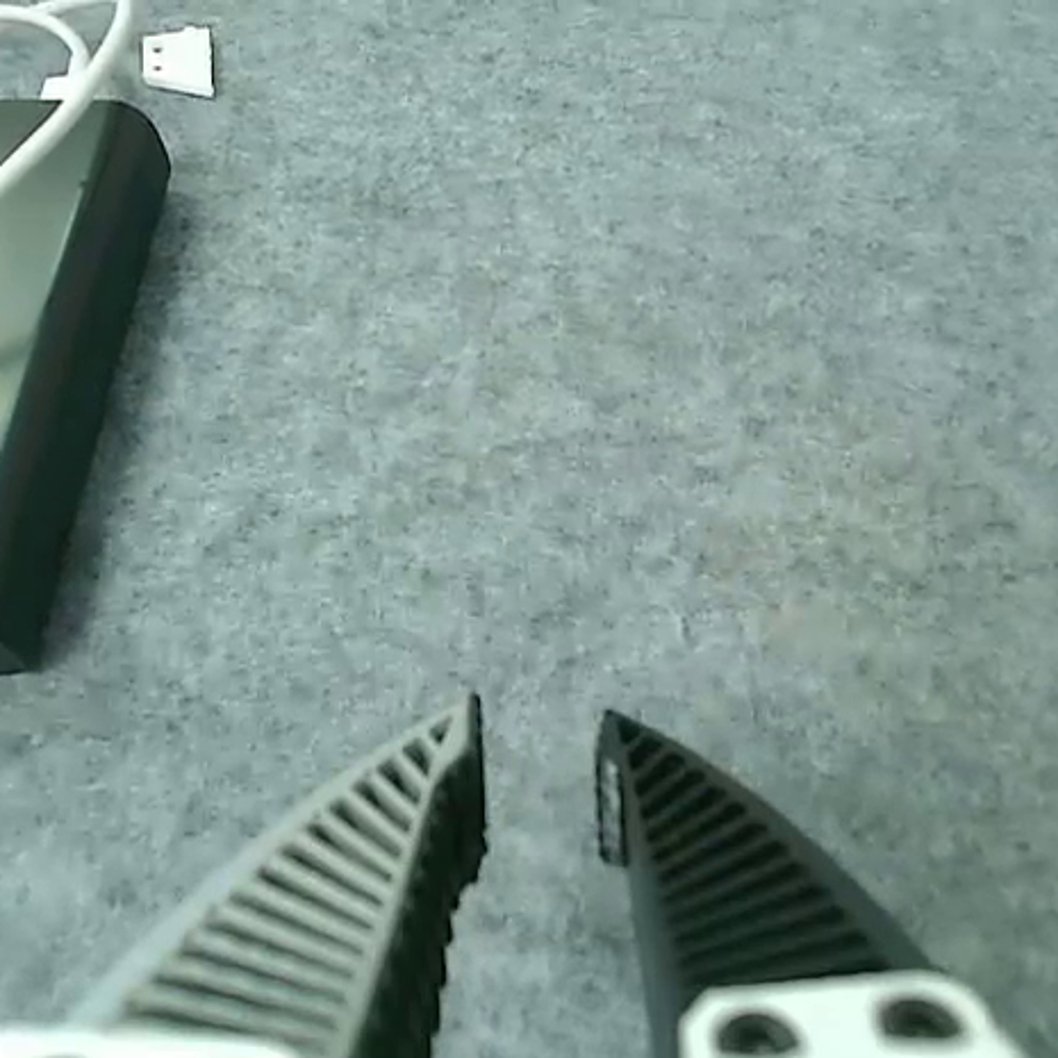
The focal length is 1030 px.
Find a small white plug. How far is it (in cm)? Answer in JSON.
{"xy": [178, 62], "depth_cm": 28.9}
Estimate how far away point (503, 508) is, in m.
0.225
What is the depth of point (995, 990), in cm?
18.1
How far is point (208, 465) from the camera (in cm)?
22.9
